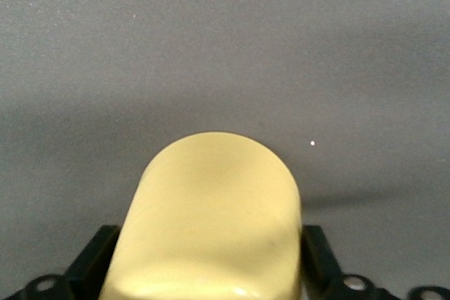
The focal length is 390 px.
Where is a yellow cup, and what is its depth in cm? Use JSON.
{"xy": [203, 270], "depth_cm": 10.3}
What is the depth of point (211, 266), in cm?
10.4
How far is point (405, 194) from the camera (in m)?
0.177
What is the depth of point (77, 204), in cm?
18.3
